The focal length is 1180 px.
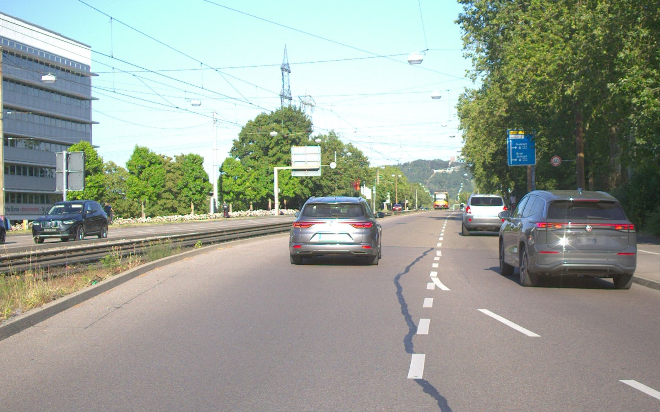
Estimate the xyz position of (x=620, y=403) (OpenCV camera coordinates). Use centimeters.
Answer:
(215, 147, 862)

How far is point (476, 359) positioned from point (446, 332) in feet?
6.61

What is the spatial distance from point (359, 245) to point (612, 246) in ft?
20.3

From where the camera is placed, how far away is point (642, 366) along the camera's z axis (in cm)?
1053

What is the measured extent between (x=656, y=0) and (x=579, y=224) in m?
18.2

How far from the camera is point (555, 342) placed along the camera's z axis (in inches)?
480

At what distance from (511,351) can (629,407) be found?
3012mm

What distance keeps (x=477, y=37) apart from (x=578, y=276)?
43983mm

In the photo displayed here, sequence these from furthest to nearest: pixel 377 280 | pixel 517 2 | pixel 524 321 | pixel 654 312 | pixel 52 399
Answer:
pixel 517 2 > pixel 377 280 > pixel 654 312 > pixel 524 321 > pixel 52 399

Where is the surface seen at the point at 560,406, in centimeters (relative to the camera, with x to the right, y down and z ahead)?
(168, 147, 850)

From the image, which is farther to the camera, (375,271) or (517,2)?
(517,2)

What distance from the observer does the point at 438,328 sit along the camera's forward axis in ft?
43.4

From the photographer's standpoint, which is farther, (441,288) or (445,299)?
(441,288)

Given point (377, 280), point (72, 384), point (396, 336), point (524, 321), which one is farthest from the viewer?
point (377, 280)

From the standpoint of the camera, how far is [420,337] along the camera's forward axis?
12.5 metres

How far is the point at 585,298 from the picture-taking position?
17.9 meters

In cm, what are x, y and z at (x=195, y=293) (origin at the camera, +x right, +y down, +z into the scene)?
(-196, 135, 1744)

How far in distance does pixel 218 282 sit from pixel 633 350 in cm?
933

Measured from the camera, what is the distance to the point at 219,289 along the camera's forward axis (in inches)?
718

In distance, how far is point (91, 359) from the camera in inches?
415

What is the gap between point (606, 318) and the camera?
14757 mm

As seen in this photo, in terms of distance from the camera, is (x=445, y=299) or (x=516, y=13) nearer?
(x=445, y=299)

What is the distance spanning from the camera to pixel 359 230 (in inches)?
915
